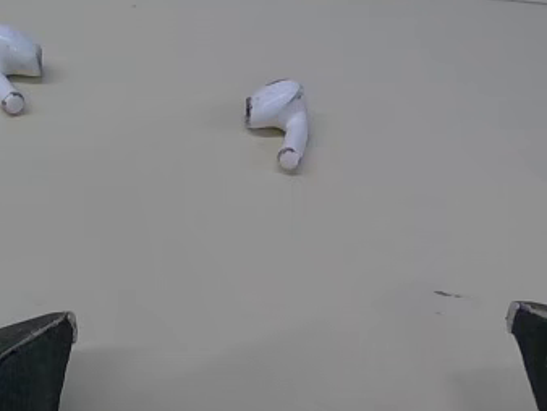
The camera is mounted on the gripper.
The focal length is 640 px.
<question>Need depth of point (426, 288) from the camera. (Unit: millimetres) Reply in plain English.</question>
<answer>Along the camera's viewing axis, point (426, 288) is 139 millimetres out.</answer>
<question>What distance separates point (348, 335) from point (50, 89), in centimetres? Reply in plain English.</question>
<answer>The segment joining point (348, 335) and point (50, 89) has a length of 11.6 centimetres.</answer>
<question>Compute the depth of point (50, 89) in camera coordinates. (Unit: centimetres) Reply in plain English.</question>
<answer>From the lens, point (50, 89) is about 18.5 centimetres away.</answer>
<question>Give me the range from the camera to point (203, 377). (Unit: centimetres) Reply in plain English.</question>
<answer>Measured from the camera, point (203, 377) is 11.2 centimetres away.</answer>
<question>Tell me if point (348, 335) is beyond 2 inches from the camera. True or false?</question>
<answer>True</answer>
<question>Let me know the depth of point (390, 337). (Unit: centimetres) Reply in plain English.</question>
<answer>The depth of point (390, 337) is 12.6 centimetres.</answer>
